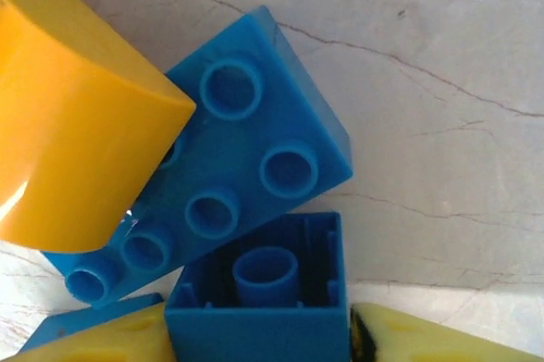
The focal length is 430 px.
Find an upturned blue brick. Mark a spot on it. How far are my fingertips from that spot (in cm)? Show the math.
Where the fingertips would meet: pixel (269, 324), depth ≈ 9.3 cm
Upturned blue brick: pixel (266, 336), depth ≈ 7.5 cm
Ahead = object depth − fingertip depth = 7.5 − 9.3 = -1.8 cm
Right of the fingertips ≈ -0.1 cm
Down from the fingertips ≈ -0.5 cm
Straight-line distance = √(ahead² + right² + down²) = √((-1.8)² + (-0.1)² + (-0.5)²) = 1.9 cm
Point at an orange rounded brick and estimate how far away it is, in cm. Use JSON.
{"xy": [28, 129], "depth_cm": 5.7}
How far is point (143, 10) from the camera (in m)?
0.084
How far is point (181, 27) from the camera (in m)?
0.085
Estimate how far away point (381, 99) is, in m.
0.085
